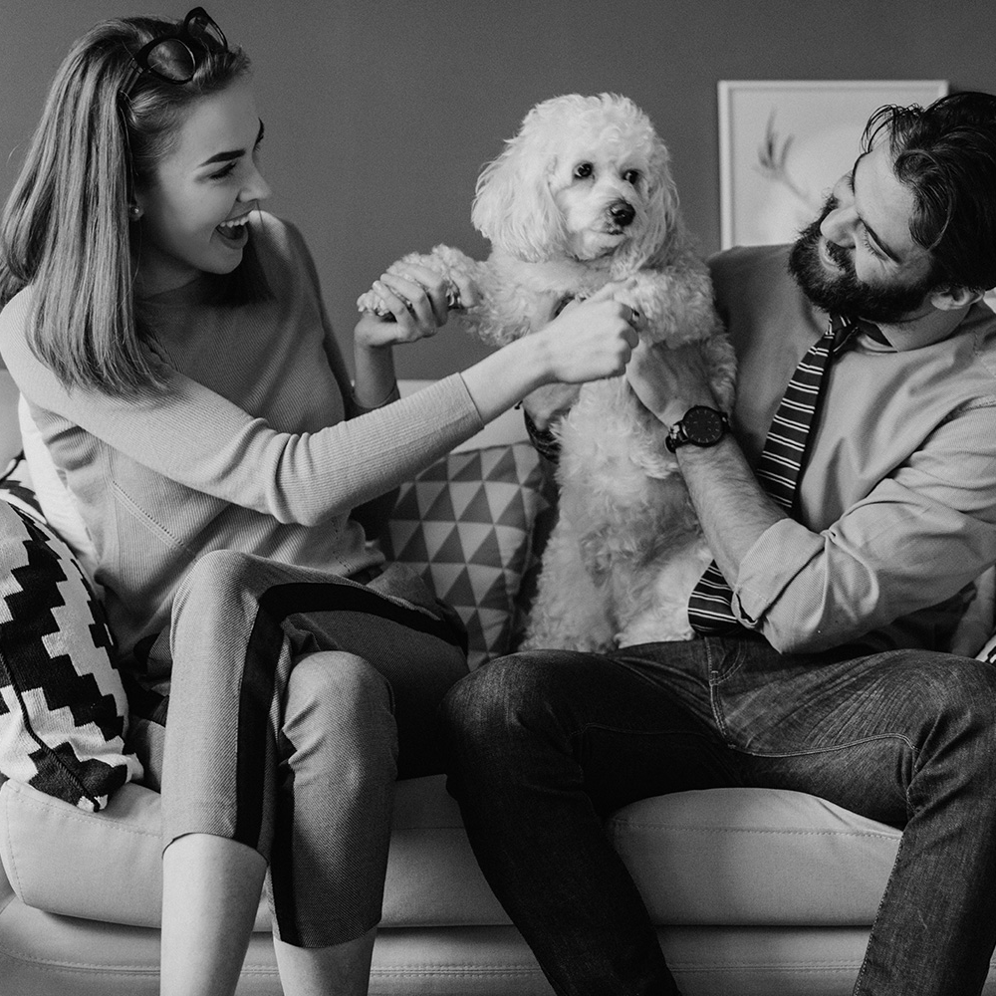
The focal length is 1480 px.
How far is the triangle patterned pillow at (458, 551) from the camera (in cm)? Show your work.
Edges: (474, 448), (473, 666)
Actual size ≈ 28.9 cm
Apparent size = √((474 − 473)² + (666 − 448)²) = 218 px
Distance from the camera = focal length × actual size ÷ apparent size = 1480 × 28.9 ÷ 218 = 196.2 cm
